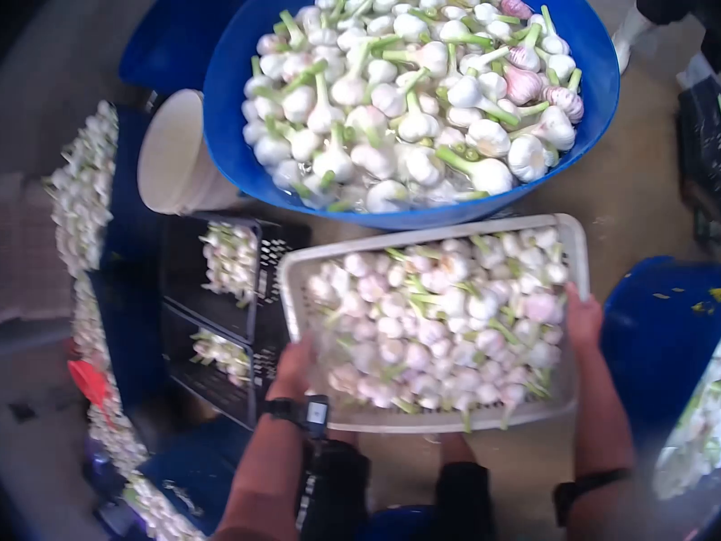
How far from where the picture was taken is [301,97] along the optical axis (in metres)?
0.364

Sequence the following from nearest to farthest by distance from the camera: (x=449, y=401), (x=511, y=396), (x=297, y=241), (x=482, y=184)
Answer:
(x=482, y=184) → (x=511, y=396) → (x=449, y=401) → (x=297, y=241)

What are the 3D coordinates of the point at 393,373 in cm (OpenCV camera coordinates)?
(6.2, 19.4, 49.5)

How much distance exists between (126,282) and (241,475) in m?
0.881

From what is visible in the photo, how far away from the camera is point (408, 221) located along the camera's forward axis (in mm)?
355

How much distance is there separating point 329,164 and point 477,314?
1.040 feet

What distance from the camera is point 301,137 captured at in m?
0.382

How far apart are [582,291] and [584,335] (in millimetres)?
75

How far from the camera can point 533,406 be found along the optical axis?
0.401 meters

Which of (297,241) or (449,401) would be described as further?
(297,241)

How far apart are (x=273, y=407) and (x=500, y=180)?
0.446 m

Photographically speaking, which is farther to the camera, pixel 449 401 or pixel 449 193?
pixel 449 401

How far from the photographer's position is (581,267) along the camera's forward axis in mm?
335

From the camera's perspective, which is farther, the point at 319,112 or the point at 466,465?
the point at 466,465

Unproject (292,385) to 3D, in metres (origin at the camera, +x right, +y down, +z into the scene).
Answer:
(-0.107, 0.179, 0.399)

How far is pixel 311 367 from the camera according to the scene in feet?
1.724

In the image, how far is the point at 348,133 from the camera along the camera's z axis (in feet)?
1.104

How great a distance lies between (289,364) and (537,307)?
42.7 cm

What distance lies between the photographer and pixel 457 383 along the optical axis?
474mm

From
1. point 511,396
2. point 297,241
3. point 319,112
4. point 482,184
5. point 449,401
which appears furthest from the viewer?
point 297,241

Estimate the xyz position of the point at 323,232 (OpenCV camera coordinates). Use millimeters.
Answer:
(-104, -107, 775)

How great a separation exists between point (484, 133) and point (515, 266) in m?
0.249

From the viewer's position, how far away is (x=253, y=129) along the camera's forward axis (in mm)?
403
